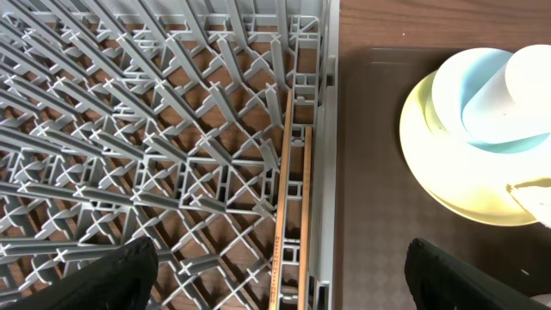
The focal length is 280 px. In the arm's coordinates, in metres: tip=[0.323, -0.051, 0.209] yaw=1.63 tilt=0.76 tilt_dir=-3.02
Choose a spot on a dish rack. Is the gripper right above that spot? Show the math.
Dish rack: at (146, 84)
Where the gripper would land: (286, 247)
Error right in the picture ≈ -0.182 m
Error up in the picture ≈ 0.196 m
Picture right, in the arm's axes = (cos(yaw), sin(yaw)) = (cos(1.63), sin(1.63)) = (-0.059, 0.998)
Picture up, in the arm's axes = (-sin(yaw), cos(yaw)) = (-0.998, -0.059)
Move = error right · picture right + error up · picture up = -0.182 · (-0.059, 0.998) + 0.196 · (-0.998, -0.059) = (-0.185, -0.193) m
New position = tip + move = (0.323, -0.051) + (-0.185, -0.193) = (0.138, -0.244) m
Distance to move = √((-0.185)² + (-0.193)²) = 0.267 m
Lined up (within 0.02 m)? 0.267 ≥ 0.02, so no
